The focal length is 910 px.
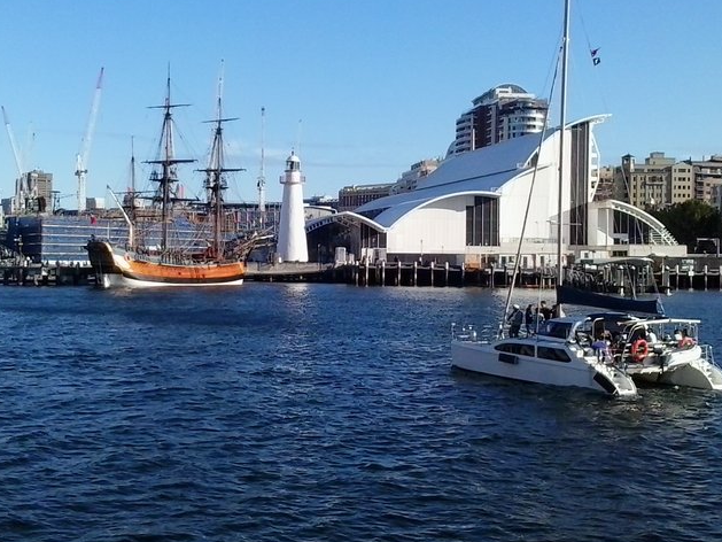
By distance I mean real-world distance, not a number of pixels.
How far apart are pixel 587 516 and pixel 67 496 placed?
11.4m

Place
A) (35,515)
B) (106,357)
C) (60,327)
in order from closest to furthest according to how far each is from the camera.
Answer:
(35,515)
(106,357)
(60,327)

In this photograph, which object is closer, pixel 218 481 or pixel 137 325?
pixel 218 481

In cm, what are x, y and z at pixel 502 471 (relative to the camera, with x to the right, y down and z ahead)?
(357, 511, 2391)

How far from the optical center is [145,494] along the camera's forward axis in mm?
20608

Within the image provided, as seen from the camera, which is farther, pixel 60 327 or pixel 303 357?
pixel 60 327

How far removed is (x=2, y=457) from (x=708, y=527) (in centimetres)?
1696

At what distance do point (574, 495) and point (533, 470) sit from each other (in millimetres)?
2311

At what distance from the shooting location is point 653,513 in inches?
810

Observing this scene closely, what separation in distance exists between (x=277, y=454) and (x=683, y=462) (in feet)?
35.5

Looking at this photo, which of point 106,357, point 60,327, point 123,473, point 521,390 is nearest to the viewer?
point 123,473

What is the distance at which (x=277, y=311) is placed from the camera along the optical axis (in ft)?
255

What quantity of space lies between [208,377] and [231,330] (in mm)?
22174

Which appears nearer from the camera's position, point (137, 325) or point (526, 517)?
point (526, 517)

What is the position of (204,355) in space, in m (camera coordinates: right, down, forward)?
(-7.93, 4.29, 46.09)

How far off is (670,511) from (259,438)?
11487mm

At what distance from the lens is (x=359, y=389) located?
118 feet

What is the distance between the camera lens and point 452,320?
226ft

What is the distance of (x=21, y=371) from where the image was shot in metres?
38.9

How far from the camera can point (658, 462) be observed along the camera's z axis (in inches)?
989

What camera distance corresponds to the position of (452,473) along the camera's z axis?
2346 cm

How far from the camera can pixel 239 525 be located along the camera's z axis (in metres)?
18.7

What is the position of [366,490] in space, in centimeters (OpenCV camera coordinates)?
(11, 511, 2160)
